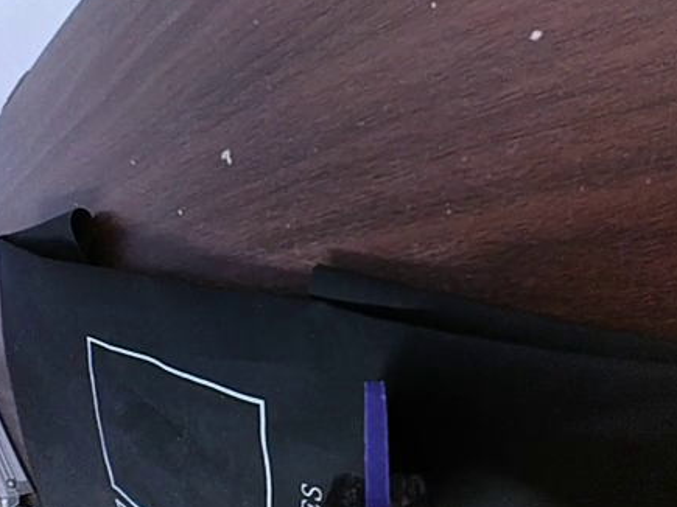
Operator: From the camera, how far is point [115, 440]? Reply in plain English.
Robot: About 19.7 cm from the camera.
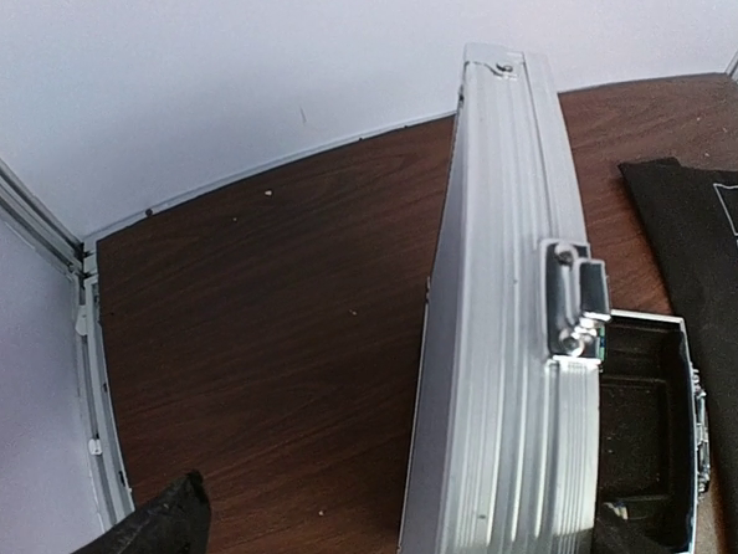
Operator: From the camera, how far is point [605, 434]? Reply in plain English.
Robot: About 28.4 cm from the camera.
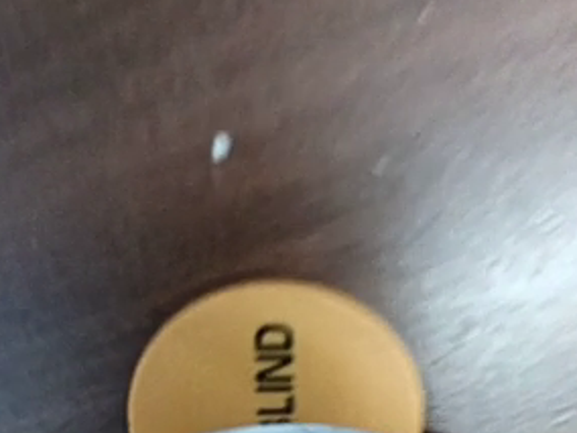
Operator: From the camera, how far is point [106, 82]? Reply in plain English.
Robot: About 9.9 cm from the camera.
